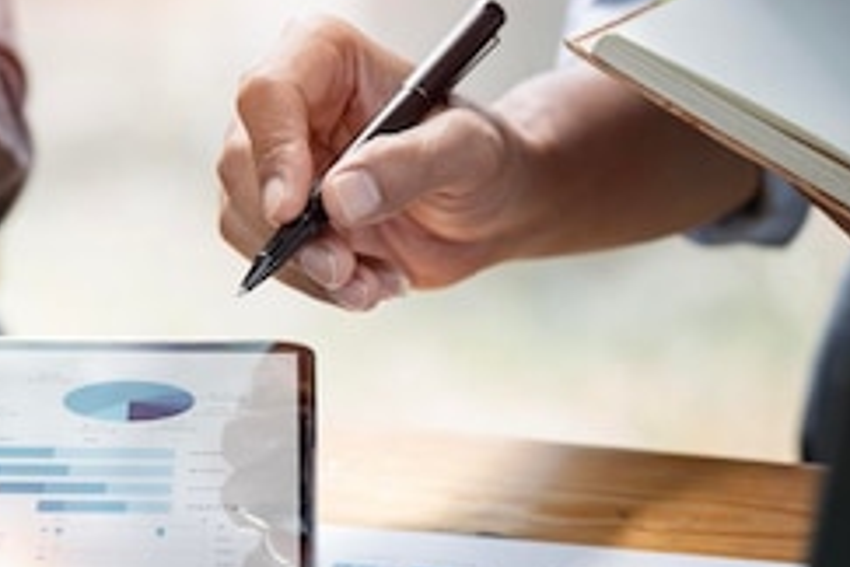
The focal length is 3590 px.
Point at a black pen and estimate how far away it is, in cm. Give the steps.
Location: (390, 120)
Endpoints: (239, 288), (498, 5)
Apparent size = sqrt((498 - 239)^2 + (288 - 5)^2) = 384 px
Real size: about 14.4 cm
Depth = focal length * real size / apparent size = 3590 * 14.4 / 384 = 134.6 cm
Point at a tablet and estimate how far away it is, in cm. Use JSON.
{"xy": [5, 498], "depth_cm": 119.0}
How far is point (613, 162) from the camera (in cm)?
146.2
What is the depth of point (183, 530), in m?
1.160
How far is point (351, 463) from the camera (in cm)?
133.9
